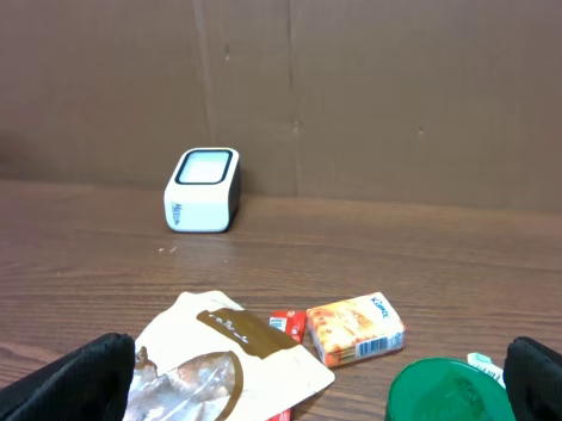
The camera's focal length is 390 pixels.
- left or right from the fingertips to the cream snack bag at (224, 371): left
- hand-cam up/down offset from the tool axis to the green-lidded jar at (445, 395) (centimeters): 9.7 down
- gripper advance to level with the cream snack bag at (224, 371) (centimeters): 13.4
